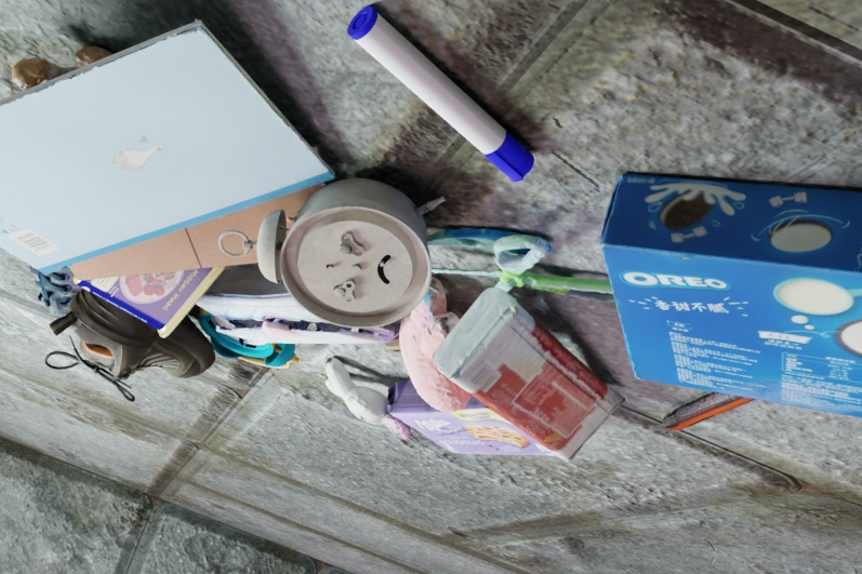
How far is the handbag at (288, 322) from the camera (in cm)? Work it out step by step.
Edges: (224, 270), (394, 342)
Actual span ≈ 16.3 cm
Span in pixels = sqrt((394 - 224)^2 + (342 - 270)^2) = 185 px
Focal length ≈ 990 px
Depth = focal length * actual span / span in pixels = 990 * 16.3 / 185 = 87.2 cm
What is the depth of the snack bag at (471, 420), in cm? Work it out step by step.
Edges: (386, 405), (548, 452)
Actual span ≈ 16.7 cm
Span in pixels = sqrt((548 - 386)^2 + (452 - 405)^2) = 169 px
Depth = focal length * actual span / span in pixels = 990 * 16.7 / 169 = 97.8 cm
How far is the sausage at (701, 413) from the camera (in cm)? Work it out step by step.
Edges: (665, 428), (743, 397)
Actual span ≈ 7.0 cm
Span in pixels = sqrt((743 - 665)^2 + (428 - 397)^2) = 84 px
Depth = focal length * actual span / span in pixels = 990 * 7.0 / 84 = 82.5 cm
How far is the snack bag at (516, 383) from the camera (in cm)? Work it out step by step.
Edges: (460, 319), (593, 433)
Actual span ≈ 14.2 cm
Span in pixels = sqrt((593 - 460)^2 + (433 - 319)^2) = 175 px
Depth = focal length * actual span / span in pixels = 990 * 14.2 / 175 = 80.3 cm
